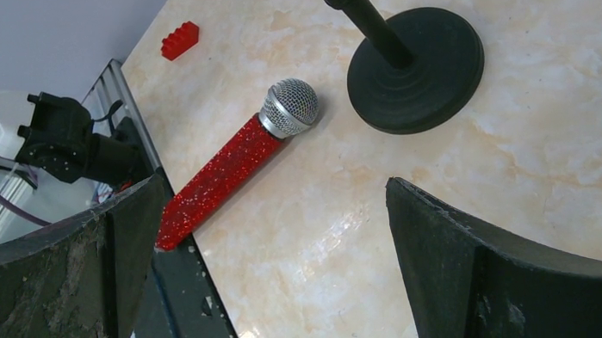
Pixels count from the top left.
Query: Say whether the round-based stand at (415, 67) is less than 10 inches from the pincer tips. Return a boolean.
Result: true
